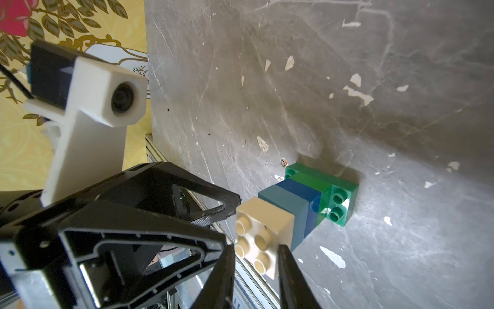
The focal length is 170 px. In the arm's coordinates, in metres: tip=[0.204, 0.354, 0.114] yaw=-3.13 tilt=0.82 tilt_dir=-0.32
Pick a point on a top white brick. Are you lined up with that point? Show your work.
Top white brick: at (263, 227)
Where the gripper would land, going straight down: (306, 214)
Gap right in the image ≈ -0.001 m
Gap up in the image ≈ 0.011 m (measured in the arm's xy plane; from this camera angle, the point appears below the landing spot)
Image right, in the arm's axes = (cos(yaw), sin(yaw)) = (cos(-3.13), sin(-3.13)) = (-1.000, -0.012)
Image up, in the arm's axes = (-sin(yaw), cos(yaw)) = (0.012, -1.000)
Move = gap right × image right + gap up × image up = -0.001 × (-1.000, -0.012) + 0.011 × (0.012, -1.000) = (0.001, -0.011) m
New position = tip + move = (0.204, 0.354) + (0.001, -0.011) = (0.205, 0.343) m
Distance to move = √(0.001² + (-0.011)²) = 0.011 m
Lined up (within 0.02 m)? 0.011 < 0.02, so yes
